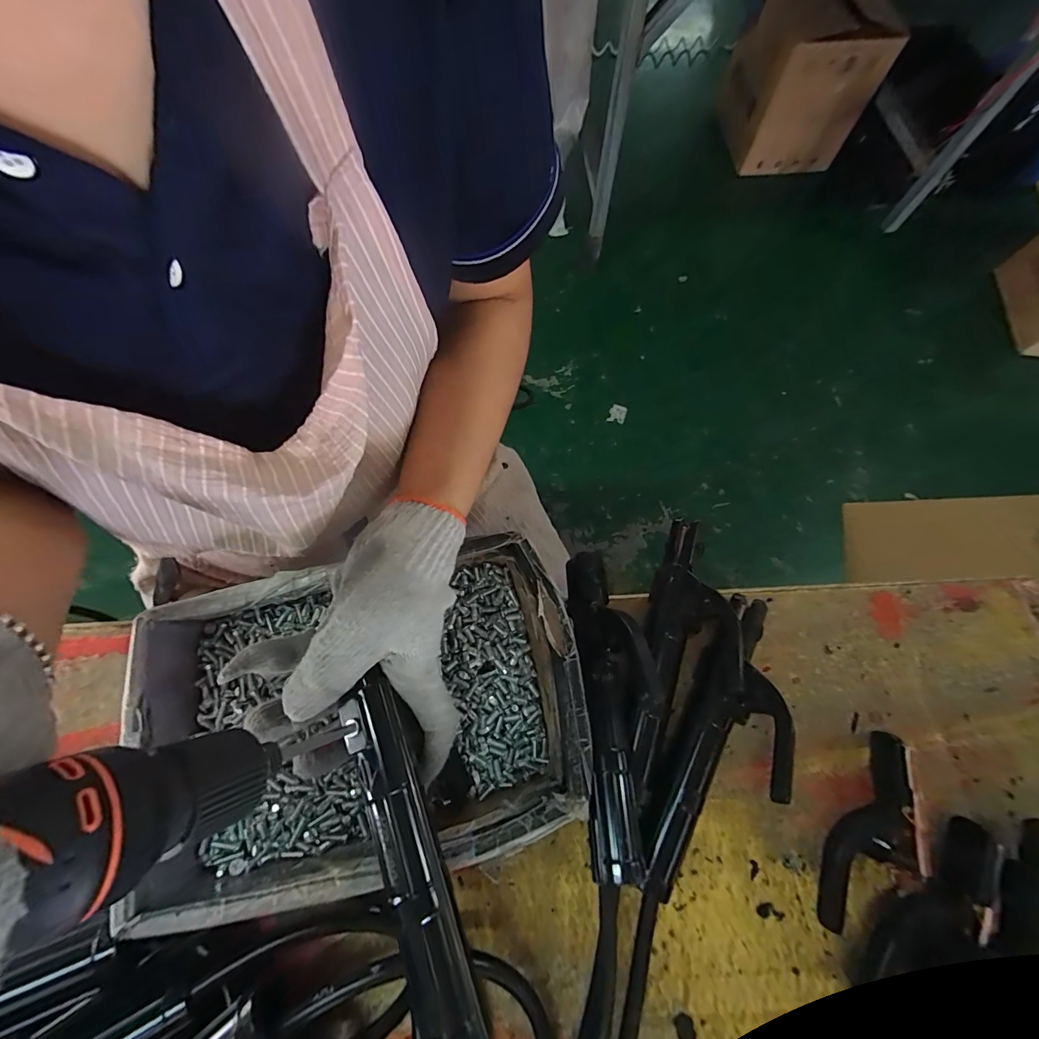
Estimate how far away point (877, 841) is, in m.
0.261
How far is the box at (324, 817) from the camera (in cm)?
27.2
